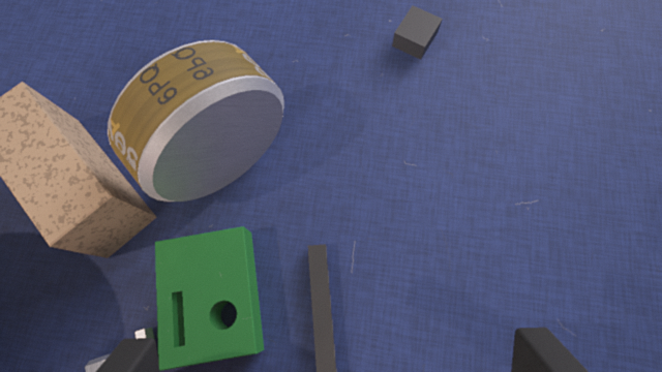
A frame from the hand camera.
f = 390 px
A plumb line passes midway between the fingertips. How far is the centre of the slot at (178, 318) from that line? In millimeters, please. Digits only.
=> 83
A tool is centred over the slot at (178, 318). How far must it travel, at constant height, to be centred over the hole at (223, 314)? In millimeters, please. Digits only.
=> 23
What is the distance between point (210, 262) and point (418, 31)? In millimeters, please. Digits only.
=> 191
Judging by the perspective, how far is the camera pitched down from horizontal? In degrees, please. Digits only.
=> 72
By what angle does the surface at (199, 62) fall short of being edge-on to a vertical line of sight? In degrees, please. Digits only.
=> 69
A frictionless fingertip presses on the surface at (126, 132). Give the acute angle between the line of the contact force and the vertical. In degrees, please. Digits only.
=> 42
